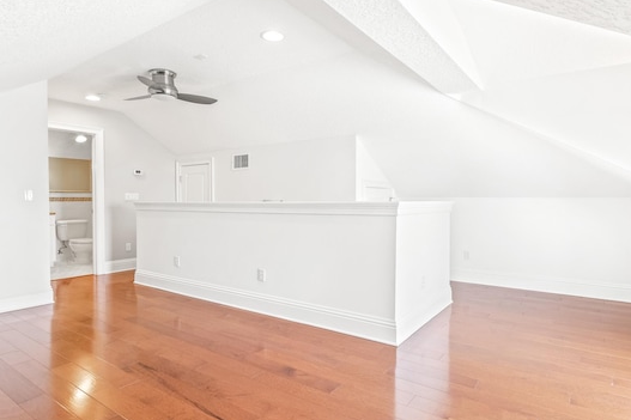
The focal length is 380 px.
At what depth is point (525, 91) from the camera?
313 centimetres

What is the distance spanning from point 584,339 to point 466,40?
8.34 ft

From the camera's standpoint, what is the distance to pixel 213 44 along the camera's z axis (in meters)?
3.31

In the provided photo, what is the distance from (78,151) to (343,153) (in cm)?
560

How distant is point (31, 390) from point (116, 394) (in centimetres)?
51

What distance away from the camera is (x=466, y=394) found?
2.16 metres

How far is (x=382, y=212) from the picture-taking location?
9.59ft

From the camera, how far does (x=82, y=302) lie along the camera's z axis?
13.4 ft

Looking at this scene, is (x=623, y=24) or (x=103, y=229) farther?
(x=103, y=229)

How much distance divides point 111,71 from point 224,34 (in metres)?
1.69

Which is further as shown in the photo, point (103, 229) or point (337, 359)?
point (103, 229)

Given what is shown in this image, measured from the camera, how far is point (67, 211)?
7183mm

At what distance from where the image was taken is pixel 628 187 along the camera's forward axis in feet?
12.8

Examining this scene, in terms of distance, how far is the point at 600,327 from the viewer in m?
3.32

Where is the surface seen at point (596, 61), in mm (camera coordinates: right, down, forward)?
(1995, -1055, 2628)

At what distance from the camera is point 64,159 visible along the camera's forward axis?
7200 millimetres

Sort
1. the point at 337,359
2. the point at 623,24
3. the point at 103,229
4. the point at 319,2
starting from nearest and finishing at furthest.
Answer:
the point at 623,24 → the point at 319,2 → the point at 337,359 → the point at 103,229

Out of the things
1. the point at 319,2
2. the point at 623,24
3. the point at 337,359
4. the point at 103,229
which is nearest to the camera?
the point at 623,24

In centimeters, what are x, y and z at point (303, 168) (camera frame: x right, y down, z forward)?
(-17, -59, 523)

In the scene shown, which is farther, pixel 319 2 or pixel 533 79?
pixel 533 79

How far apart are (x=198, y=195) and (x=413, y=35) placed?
4.94 metres

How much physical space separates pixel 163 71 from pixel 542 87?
360 centimetres

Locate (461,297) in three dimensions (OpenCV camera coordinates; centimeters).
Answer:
(165, 98, 431)
